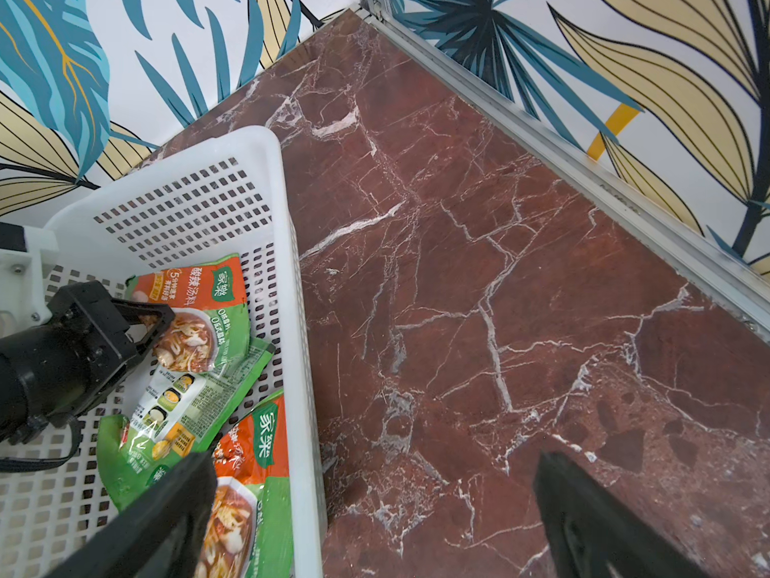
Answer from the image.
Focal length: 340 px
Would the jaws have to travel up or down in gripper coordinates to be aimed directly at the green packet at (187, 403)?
You'd move down.
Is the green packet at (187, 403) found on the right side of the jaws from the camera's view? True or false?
False.
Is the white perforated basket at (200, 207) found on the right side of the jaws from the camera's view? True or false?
False.
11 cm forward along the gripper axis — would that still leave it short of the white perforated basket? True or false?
True.
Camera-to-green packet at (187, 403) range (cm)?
I'd say 31.2 cm.
